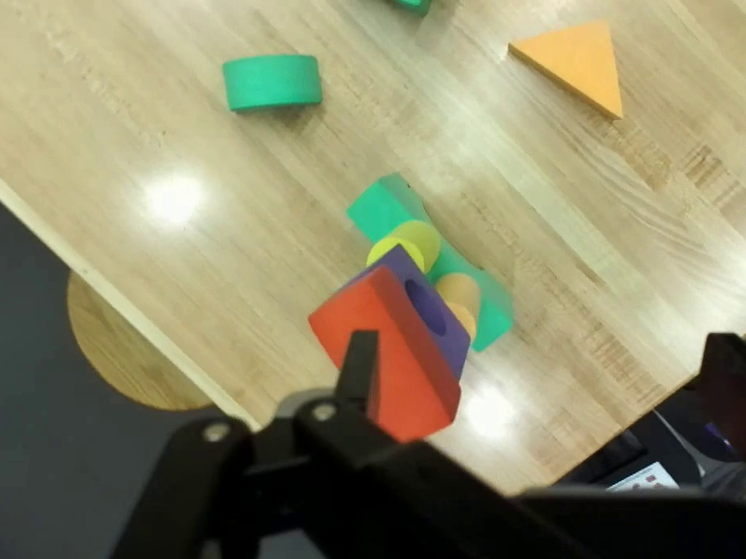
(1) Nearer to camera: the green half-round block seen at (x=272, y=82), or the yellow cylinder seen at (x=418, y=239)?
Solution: the yellow cylinder
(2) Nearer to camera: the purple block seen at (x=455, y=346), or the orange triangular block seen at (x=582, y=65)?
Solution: the purple block
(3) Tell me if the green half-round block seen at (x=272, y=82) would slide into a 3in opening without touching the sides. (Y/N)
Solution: Y
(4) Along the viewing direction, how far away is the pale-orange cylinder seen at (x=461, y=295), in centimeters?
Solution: 39.7cm
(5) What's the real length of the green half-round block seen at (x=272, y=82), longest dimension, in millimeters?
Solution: 76mm
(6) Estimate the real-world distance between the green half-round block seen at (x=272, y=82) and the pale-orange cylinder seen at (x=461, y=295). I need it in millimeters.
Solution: 233mm
